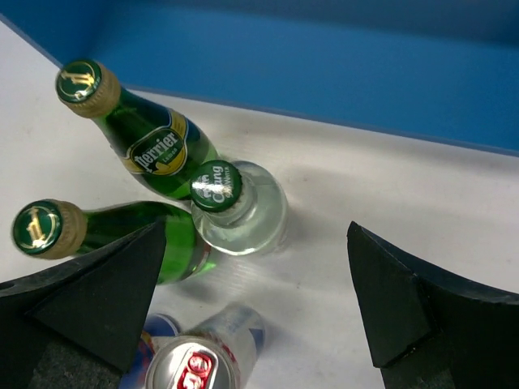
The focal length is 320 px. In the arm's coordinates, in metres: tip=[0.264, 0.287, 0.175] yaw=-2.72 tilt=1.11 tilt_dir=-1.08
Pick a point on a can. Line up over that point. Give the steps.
Can: at (213, 356)
Going straight down, the gripper lands at: (270, 242)
Gap right in the image ≈ -0.028 m
Gap up in the image ≈ -0.063 m
Image right, in the arm's axes = (cos(yaw), sin(yaw)) = (cos(-2.72), sin(-2.72)) = (-0.912, -0.409)
Image up, in the arm's axes = (-sin(yaw), cos(yaw)) = (0.409, -0.912)
Move = gap right × image right + gap up × image up = -0.028 × (-0.912, -0.409) + (-0.063) × (0.409, -0.912) = (0.000, 0.069) m
New position = tip + move = (0.264, 0.287) + (0.000, 0.069) = (0.264, 0.356) m
Distance to move = √(0.000² + 0.069²) = 0.069 m
Lined up already (within 0.02 m)? 0.069 ≥ 0.02, so no
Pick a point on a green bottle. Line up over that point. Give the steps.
Green bottle: at (51, 228)
Going straight down, the gripper lands at: (270, 242)
Gap right in the image ≈ -0.090 m
Gap up in the image ≈ 0.001 m
Image right, in the arm's axes = (cos(yaw), sin(yaw)) = (cos(-2.72), sin(-2.72)) = (-0.912, -0.409)
Image up, in the arm's axes = (-sin(yaw), cos(yaw)) = (0.409, -0.912)
Move = gap right × image right + gap up × image up = -0.090 × (-0.912, -0.409) + 0.001 × (0.409, -0.912) = (0.082, 0.036) m
New position = tip + move = (0.264, 0.287) + (0.082, 0.036) = (0.346, 0.323) m
Distance to move = √(0.082² + 0.036²) = 0.090 m
Lined up already (within 0.02 m)? 0.090 ≥ 0.02, so no
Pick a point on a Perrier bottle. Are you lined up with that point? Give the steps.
Perrier bottle: at (159, 145)
Going straight down, the gripper lands at: (270, 242)
Gap right in the image ≈ -0.072 m
Gap up in the image ≈ 0.063 m
Image right, in the arm's axes = (cos(yaw), sin(yaw)) = (cos(-2.72), sin(-2.72)) = (-0.912, -0.409)
Image up, in the arm's axes = (-sin(yaw), cos(yaw)) = (0.409, -0.912)
Move = gap right × image right + gap up × image up = -0.072 × (-0.912, -0.409) + 0.063 × (0.409, -0.912) = (0.091, -0.028) m
New position = tip + move = (0.264, 0.287) + (0.091, -0.028) = (0.355, 0.259) m
Distance to move = √(0.091² + (-0.028)²) = 0.095 m
Lined up (within 0.02 m)? 0.095 ≥ 0.02, so no
